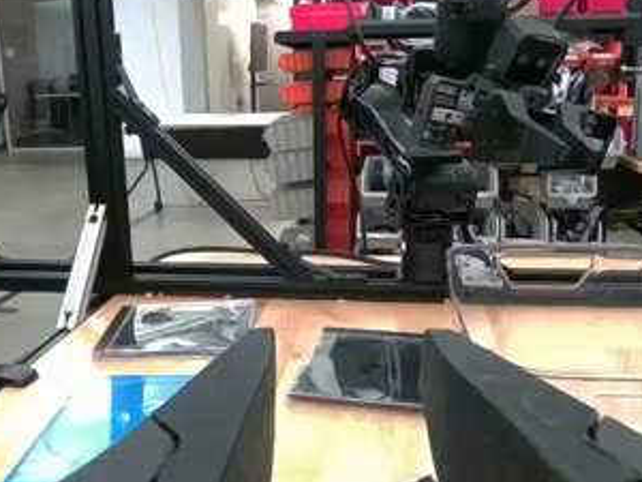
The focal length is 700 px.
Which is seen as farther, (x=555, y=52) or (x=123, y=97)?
(x=123, y=97)

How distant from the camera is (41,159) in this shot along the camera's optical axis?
512.5 centimetres

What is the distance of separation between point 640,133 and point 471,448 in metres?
2.392

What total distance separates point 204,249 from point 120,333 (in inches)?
11.28

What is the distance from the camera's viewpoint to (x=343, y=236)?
2.818 metres

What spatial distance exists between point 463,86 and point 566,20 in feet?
6.199

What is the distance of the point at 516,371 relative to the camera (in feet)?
0.294

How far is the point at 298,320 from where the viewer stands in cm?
70.8

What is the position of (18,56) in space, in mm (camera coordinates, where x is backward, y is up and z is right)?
(-4886, 1335, -2202)

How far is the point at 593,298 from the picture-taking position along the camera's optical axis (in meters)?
0.721

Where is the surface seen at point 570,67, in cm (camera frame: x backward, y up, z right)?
(-224.0, 55.0, 78.6)

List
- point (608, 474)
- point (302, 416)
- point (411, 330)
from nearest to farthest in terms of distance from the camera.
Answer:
point (608, 474), point (302, 416), point (411, 330)

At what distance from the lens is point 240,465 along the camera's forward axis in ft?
0.233

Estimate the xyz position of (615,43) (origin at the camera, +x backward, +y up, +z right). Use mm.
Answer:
(-2249, 626, 931)

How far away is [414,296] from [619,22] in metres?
1.853

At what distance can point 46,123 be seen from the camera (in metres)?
4.967

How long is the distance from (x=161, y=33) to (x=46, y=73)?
907mm

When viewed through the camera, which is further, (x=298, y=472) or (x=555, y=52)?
(x=555, y=52)

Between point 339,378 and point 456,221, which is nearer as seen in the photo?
point 339,378

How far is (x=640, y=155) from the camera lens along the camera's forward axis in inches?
88.51

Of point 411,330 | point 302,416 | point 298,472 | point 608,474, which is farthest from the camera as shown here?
point 411,330

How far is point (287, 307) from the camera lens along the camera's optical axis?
0.744 metres

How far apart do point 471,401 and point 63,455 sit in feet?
1.460
